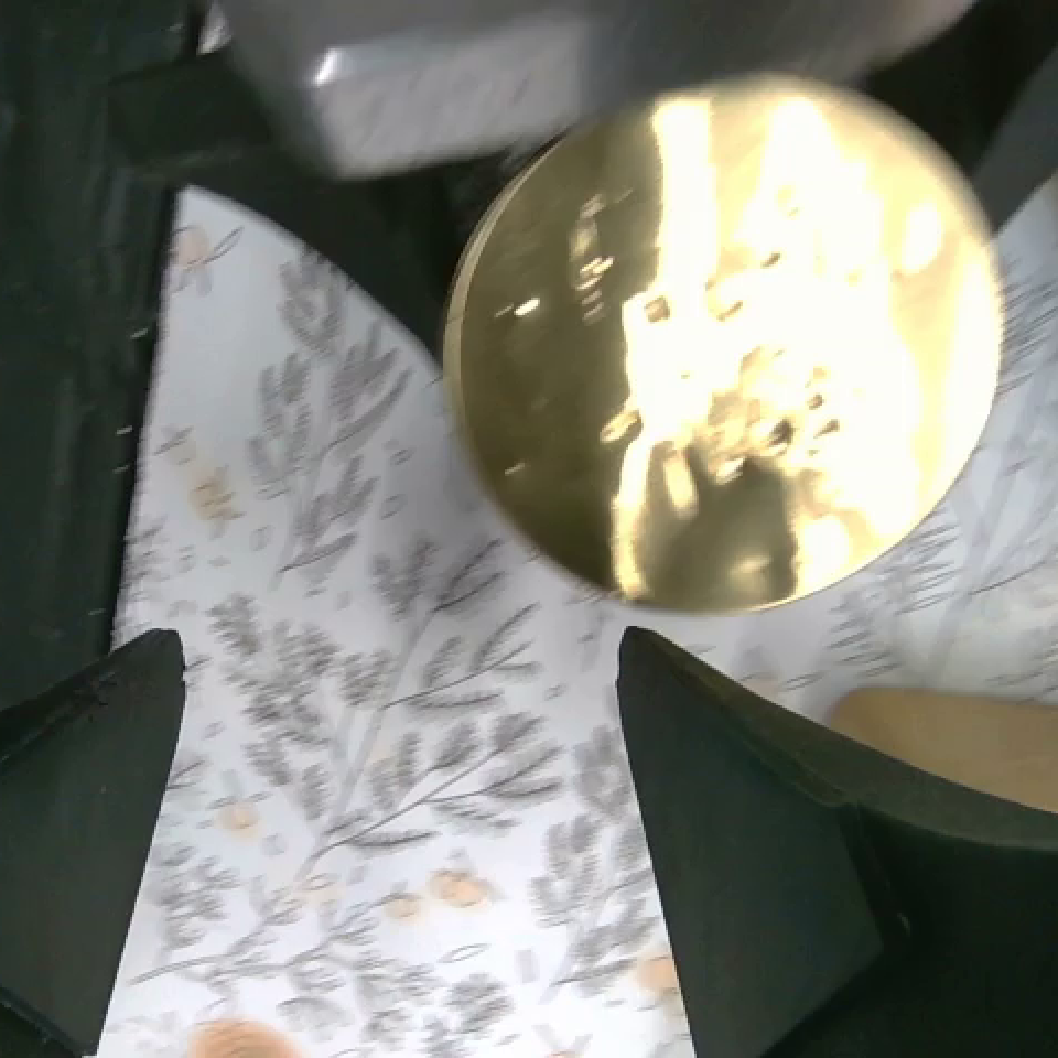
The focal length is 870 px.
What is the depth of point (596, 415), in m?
0.137
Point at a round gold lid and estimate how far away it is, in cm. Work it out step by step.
Position in the image: (724, 351)
Edges: (471, 452), (990, 242)
Span in the image = sqrt((990 - 471)**2 + (452 - 242)**2) = 560 px
Actual span ~ 8.1 cm
Depth = focal length * actual span / span in the image = 870 * 8.1 / 560 = 12.6 cm
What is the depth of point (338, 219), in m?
0.131
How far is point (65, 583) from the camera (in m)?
0.247
